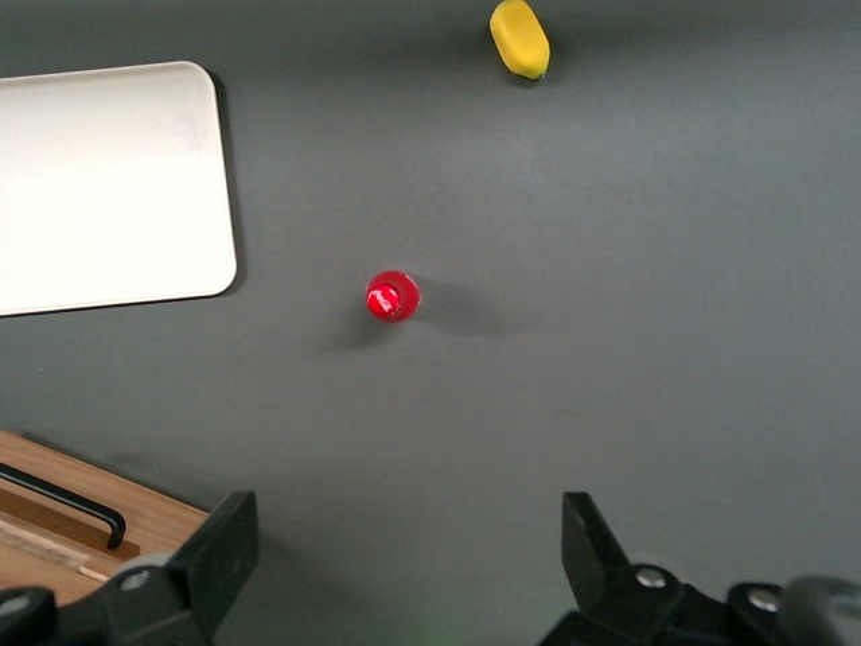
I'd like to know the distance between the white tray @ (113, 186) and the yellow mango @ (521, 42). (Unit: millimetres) 502mm
